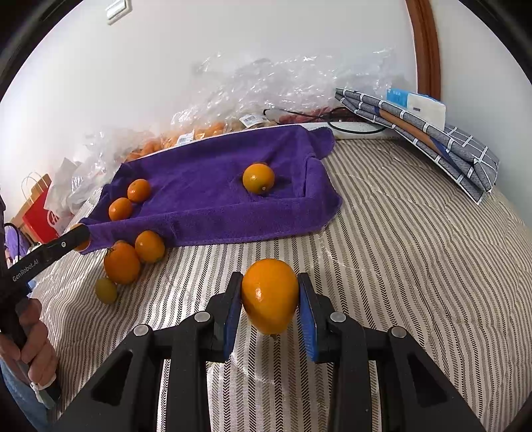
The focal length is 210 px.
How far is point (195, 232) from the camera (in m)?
0.183
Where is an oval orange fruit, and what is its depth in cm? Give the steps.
Pixel: (259, 177)
Endpoints: (248, 191), (268, 166)
Apparent size = sqrt((268 - 248)^2 + (191 - 166)^2) = 32 px
Real size: about 3.3 cm
Depth = focal length * real size / apparent size = 210 * 3.3 / 32 = 21.7 cm
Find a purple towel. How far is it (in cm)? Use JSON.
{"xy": [198, 203], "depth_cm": 23.9}
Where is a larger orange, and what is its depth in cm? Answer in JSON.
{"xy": [120, 261], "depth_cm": 15.5}
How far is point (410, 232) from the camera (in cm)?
15.9
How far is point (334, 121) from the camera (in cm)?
32.0
